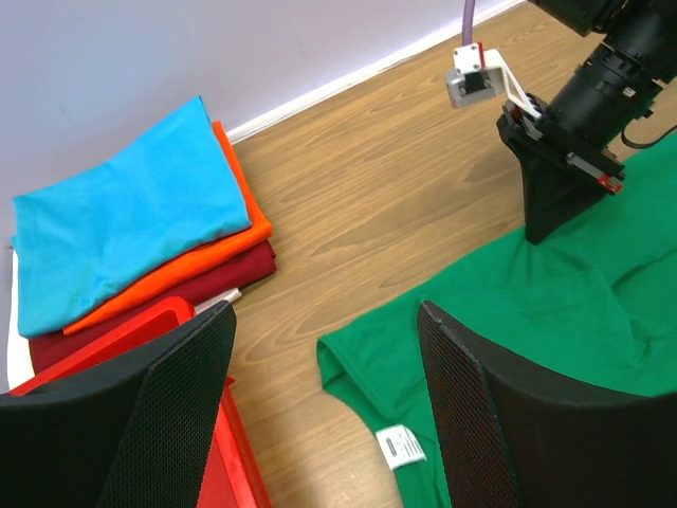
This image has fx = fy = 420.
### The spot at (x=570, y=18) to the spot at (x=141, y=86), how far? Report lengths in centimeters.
47.3 cm

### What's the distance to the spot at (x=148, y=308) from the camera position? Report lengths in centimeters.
41.4 cm

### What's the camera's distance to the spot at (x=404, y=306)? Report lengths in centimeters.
39.9 cm

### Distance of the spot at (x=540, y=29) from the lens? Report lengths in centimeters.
55.6 cm

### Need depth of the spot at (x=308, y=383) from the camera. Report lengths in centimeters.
38.5 cm

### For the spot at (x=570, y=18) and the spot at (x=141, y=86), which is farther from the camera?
the spot at (x=141, y=86)

